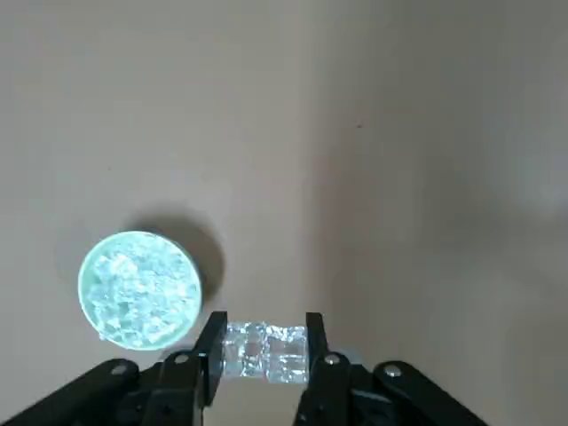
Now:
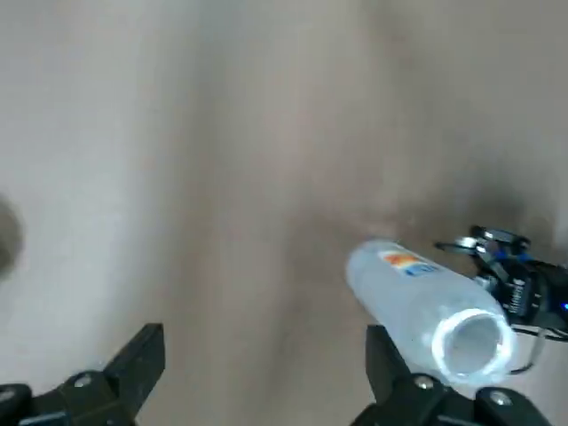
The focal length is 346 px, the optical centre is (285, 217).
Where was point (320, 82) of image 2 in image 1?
[545, 43]
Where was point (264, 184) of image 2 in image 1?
[482, 173]
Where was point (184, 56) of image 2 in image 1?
[382, 33]
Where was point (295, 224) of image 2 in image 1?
[519, 216]
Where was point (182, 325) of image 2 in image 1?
[394, 340]
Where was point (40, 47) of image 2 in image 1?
[219, 43]
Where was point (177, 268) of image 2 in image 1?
[387, 278]
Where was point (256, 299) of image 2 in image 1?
[476, 304]
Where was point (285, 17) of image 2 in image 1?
out of view
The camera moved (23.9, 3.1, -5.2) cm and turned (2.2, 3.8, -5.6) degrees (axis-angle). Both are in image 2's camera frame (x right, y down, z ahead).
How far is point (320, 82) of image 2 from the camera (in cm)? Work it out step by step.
In image 1: (545, 43)
Lens distortion: small
With the camera's turn undone = (545, 43) rotated by (-2.2, -3.8, 5.6) degrees = (521, 90)
Parallax in x = 521 − 320 = 201 px
Pixels from centre = 521 − 285 = 236 px
Depth = (focal length × move right − pixels from centre × move ahead) / parallax = (346 × 23.9 − 236 × (-5.2)) / 201 = (8269.4 − (-1227.2)) / 201 = 9496.6 / 201 = 47.2 cm
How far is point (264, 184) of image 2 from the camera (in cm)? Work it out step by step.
In image 1: (482, 173)
Lens distortion: small
With the camera's turn undone = (482, 173) rotated by (-2.2, -3.8, 5.6) degrees = (455, 205)
Parallax in x = 455 − 264 = 191 px
Pixels from centre = 455 − 285 = 170 px
Depth = (focal length × move right − pixels from centre × move ahead) / parallax = (346 × 23.9 − 170 × (-5.2)) / 191 = (8269.4 − (-884)) / 191 = 9153.4 / 191 = 47.9 cm
